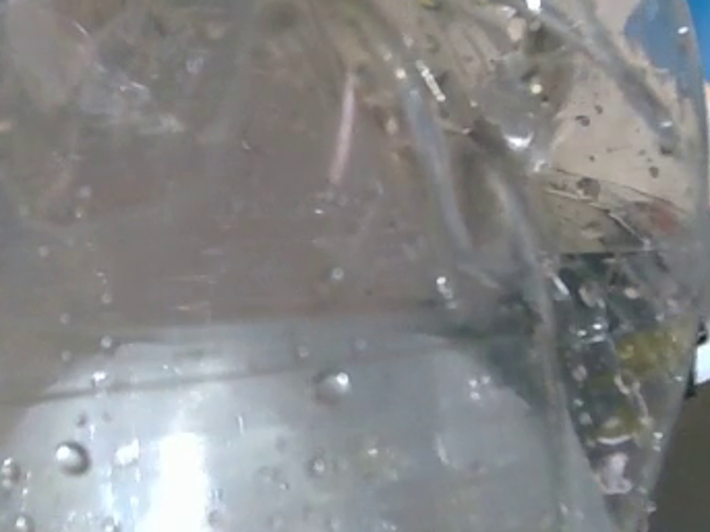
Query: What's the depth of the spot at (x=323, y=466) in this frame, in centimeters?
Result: It's roughly 4.5 cm from the lens.
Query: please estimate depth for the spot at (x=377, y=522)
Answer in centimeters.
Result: 4.4 cm.
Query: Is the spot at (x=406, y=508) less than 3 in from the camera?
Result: yes
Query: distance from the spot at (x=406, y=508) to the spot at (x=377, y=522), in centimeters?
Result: 0.2 cm or so.
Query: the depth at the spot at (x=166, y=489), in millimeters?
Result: Around 44 mm.
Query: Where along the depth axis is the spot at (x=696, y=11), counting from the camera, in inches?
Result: Estimated at 23.9 in.
